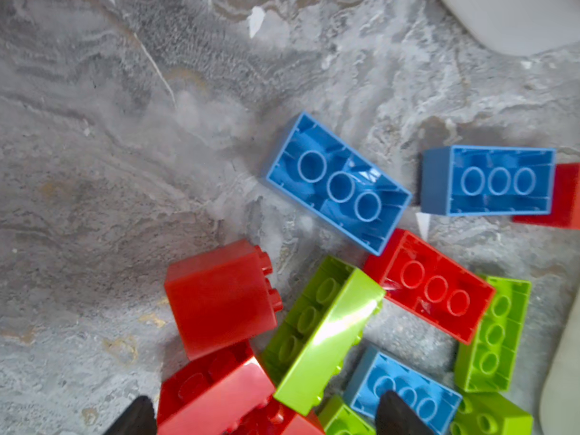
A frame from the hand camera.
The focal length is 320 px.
Prompt: Viewing this photo on a small screen that starts at the top and scrolls down, which of the red lego at (x=427, y=284) or the on-edge blue brick at (x=380, y=375) comes into view first?
Response: the red lego

Prompt: If a pan meant to centre the on-edge blue brick at (x=380, y=375) went the wrong way, which edge of the view would the on-edge blue brick at (x=380, y=375) drift toward, right or left?
Response: right

Prompt: For 'the gripper does not have the red lego at (x=427, y=284) on its ___ side' to be accurate in the camera view, which word goes in the blank, left or right?
Response: left

Prompt: If the photo were a map with north at the top, would the red lego at (x=427, y=284) be south of the on-edge blue brick at (x=380, y=375)?
Response: no

